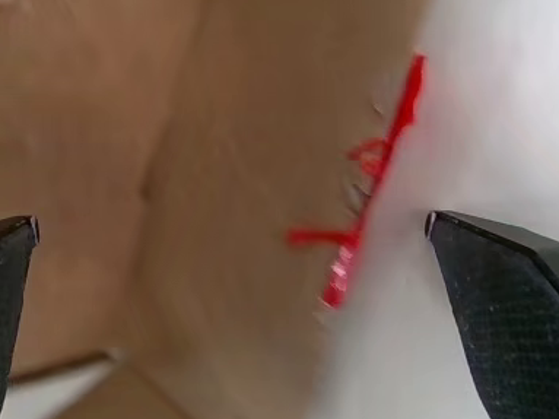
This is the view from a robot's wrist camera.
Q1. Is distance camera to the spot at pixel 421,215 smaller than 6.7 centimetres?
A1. no

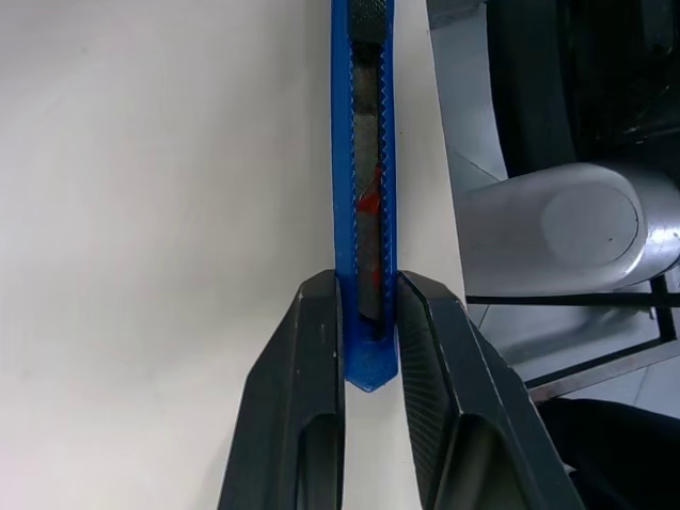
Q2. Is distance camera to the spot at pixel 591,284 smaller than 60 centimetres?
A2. yes

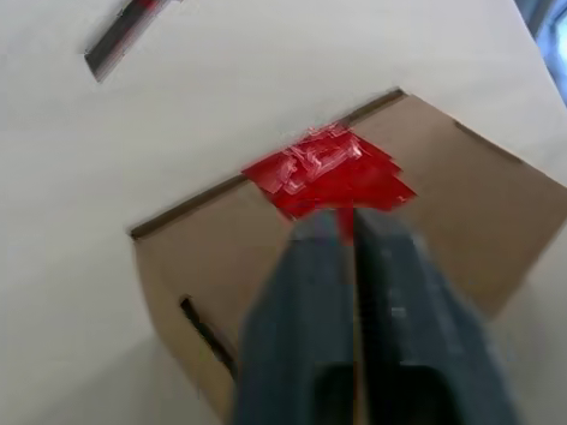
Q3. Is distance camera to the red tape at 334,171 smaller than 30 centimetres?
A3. yes

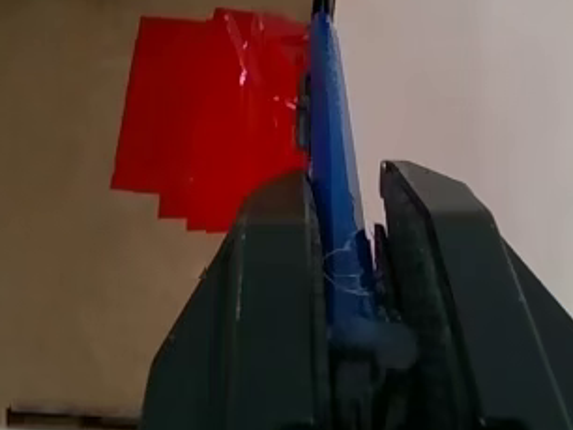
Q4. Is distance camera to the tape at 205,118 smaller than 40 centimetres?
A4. yes

